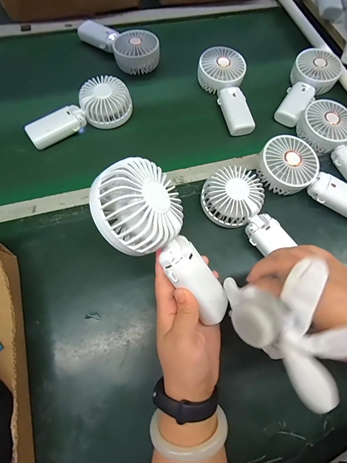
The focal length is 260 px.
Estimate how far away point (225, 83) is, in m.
0.464
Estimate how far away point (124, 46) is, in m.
0.504
